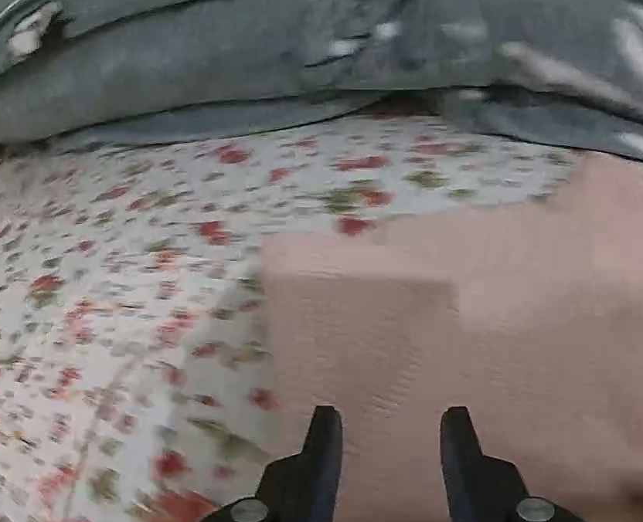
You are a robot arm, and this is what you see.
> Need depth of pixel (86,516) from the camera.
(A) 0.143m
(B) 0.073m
(A)
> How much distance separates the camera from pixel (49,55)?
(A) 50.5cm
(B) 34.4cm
(B)
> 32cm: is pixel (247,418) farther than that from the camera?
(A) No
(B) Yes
(A)
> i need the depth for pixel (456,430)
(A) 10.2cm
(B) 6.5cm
(A)
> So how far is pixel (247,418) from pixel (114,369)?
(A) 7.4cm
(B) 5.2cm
(A)
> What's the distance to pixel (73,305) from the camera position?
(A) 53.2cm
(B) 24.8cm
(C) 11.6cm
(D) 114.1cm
(B)
